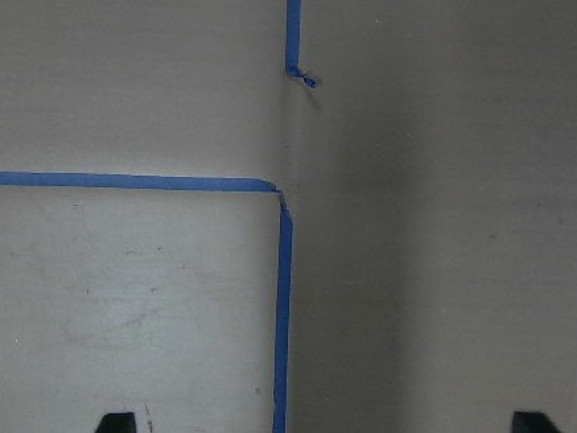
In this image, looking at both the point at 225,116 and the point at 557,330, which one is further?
the point at 557,330

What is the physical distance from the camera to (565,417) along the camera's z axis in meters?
0.50

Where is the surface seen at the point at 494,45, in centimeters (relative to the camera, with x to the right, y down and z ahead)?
(15.3, -12.7, 45.5)

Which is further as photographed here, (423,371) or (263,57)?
(423,371)

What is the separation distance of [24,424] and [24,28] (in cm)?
30.5

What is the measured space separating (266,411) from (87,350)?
0.486 feet

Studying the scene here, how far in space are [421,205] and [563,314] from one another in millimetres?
144

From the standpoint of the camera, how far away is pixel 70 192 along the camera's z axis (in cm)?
46.1

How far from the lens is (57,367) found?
0.48 m

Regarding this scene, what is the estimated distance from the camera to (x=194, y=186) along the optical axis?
463 millimetres

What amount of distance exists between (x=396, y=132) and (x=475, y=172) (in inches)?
2.69

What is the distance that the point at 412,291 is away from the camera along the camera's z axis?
480 mm

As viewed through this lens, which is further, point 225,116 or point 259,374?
point 259,374

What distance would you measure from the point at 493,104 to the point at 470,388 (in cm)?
22.4

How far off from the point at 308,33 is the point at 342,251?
0.17m

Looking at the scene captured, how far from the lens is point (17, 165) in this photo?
1.499 ft

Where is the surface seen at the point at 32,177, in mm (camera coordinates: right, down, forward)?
(-193, -29, 458)

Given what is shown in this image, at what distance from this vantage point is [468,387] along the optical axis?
49.3cm

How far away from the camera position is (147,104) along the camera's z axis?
453 mm

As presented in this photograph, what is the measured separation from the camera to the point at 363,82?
45.5 cm

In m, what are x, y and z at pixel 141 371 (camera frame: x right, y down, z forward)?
(-0.115, 0.122, 0.482)
